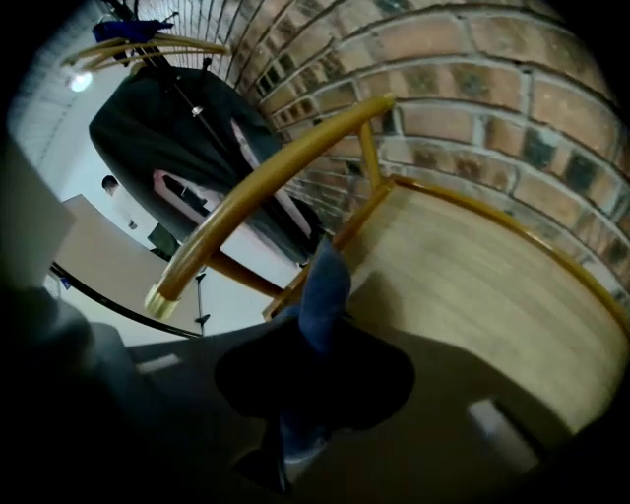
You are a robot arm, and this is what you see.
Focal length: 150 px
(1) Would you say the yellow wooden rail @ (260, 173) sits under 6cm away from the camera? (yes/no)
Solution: No
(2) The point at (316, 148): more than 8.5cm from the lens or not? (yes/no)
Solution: Yes
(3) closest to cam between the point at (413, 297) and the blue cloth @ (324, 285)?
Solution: The blue cloth @ (324, 285)
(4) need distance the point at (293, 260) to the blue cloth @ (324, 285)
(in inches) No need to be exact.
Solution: 25in
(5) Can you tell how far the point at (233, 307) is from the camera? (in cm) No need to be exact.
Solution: 116cm
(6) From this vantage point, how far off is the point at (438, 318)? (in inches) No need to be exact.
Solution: 5in
